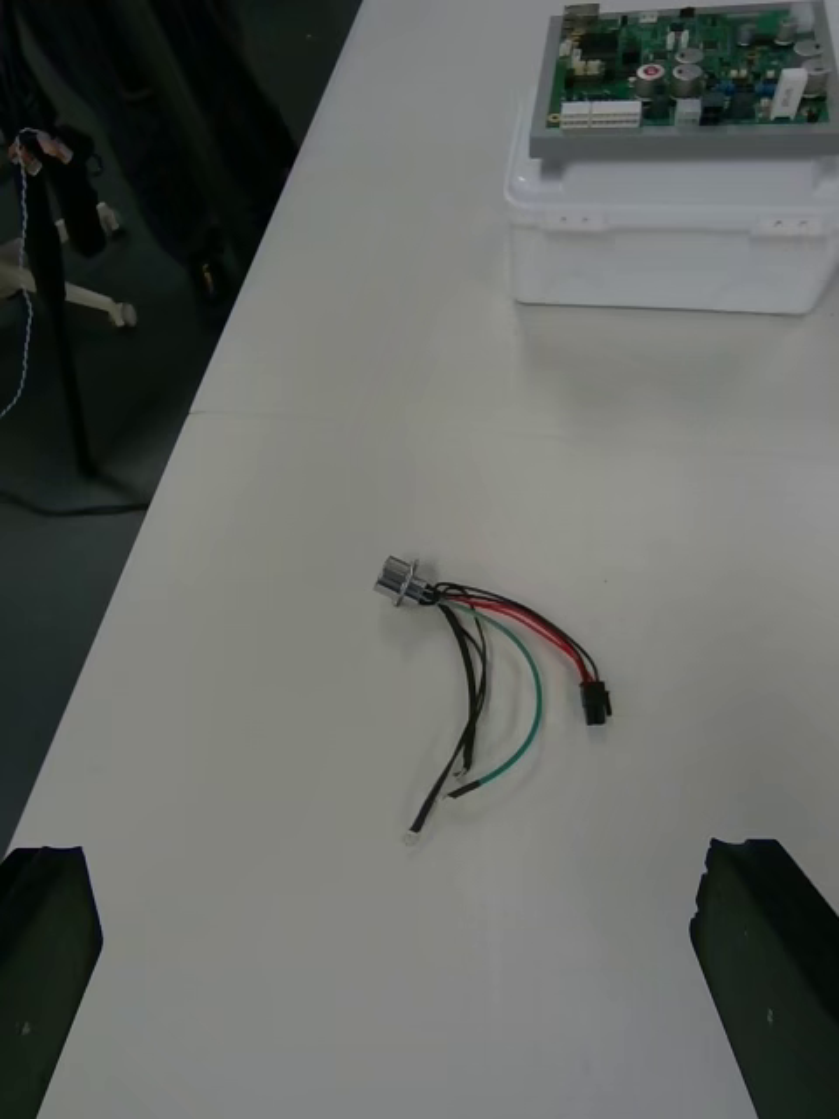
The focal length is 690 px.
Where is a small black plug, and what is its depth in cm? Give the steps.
Position in the image: (595, 696)
Opposite edges: (593, 680), (599, 725)
Size in pixels = √((599 - 593)² + (725 - 680)²) = 45 px
Real size ≈ 2.7 cm
Distance from the camera = focal length · real size / size in pixels = 690 · 2.7 / 45 = 41.4 cm
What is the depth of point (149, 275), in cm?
176.2
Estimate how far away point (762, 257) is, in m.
0.499
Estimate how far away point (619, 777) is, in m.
0.404
